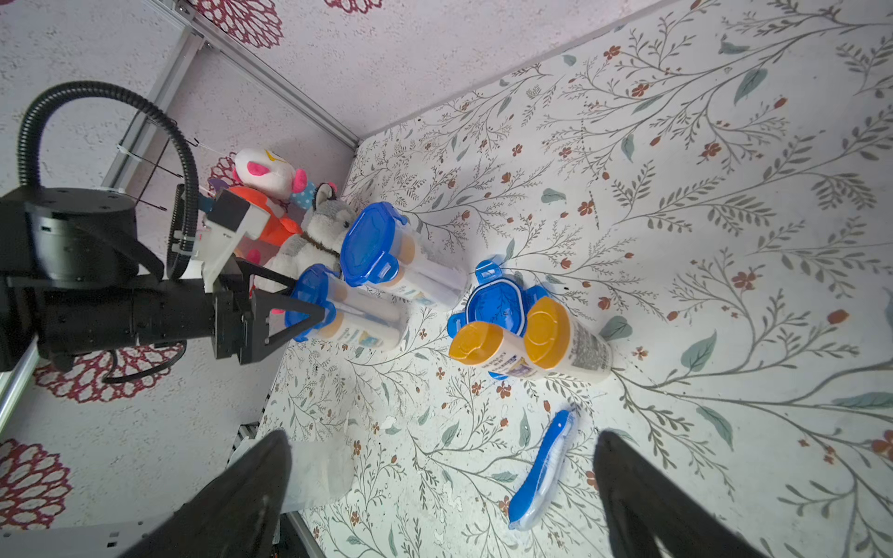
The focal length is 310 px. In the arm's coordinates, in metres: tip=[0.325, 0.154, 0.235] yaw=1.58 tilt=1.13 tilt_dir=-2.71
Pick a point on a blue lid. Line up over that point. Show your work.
Blue lid: at (311, 287)
Where the gripper would land: (634, 457)
Offset right in the picture ≈ -0.270 m
Offset up in the picture ≈ 0.164 m
Picture right, in the arm's axes = (cos(yaw), sin(yaw)) = (cos(1.58), sin(1.58)) = (-0.009, 1.000)
Picture up, in the arm's axes = (-sin(yaw), cos(yaw)) = (-1.000, -0.009)
Move = offset right × picture right + offset up × picture up = -0.270 × (-0.009, 1.000) + 0.164 × (-1.000, -0.009) = (-0.162, -0.271) m
New position = tip + move = (0.325, 0.154) + (-0.162, -0.271) = (0.163, -0.117) m
Distance to move = √((-0.162)² + (-0.271)²) = 0.316 m
Lined up before moving (within 0.02 m)? 0.316 ≥ 0.02, so no
